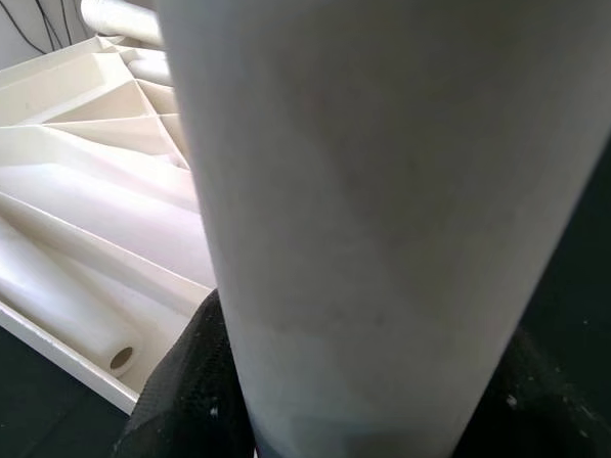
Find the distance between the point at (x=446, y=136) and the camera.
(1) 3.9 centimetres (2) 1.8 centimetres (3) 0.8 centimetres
1
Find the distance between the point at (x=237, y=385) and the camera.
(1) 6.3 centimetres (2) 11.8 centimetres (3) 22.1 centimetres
1
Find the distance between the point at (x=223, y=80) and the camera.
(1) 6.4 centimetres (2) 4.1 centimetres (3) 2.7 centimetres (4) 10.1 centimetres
2
